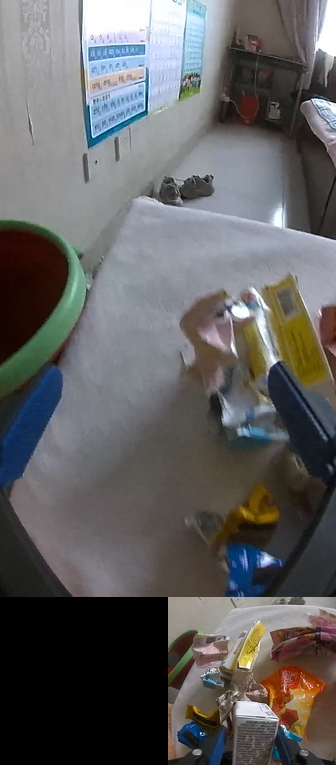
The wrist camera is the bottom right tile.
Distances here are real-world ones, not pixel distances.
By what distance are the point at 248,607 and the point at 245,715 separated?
3.093 ft

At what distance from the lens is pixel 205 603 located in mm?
574

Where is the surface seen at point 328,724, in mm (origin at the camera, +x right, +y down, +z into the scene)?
(118, 62, 156)

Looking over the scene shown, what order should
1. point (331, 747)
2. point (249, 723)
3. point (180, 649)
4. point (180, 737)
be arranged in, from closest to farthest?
point (249, 723), point (331, 747), point (180, 737), point (180, 649)

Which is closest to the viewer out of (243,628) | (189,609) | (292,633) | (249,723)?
(249,723)

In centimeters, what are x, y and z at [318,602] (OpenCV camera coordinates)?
(64.8, -80.6, 93.8)

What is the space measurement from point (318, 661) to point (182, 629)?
0.625 meters

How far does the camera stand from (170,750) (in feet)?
0.700

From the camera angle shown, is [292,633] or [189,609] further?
[189,609]

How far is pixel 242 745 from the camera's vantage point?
0.304ft

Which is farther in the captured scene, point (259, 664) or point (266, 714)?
point (259, 664)

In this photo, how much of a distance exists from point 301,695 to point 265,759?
10.0 cm

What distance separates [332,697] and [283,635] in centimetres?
13.3

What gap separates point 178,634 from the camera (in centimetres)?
53.1

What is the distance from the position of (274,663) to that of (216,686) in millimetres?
118

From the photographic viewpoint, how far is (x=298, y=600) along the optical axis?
951 mm

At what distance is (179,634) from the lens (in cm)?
53.5

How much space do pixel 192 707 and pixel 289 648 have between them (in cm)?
18.6

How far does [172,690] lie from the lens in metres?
0.599

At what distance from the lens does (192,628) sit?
0.579 meters

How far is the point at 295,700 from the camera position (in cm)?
15.7

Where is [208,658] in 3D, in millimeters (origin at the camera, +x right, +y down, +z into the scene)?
(-83, -46, 231)
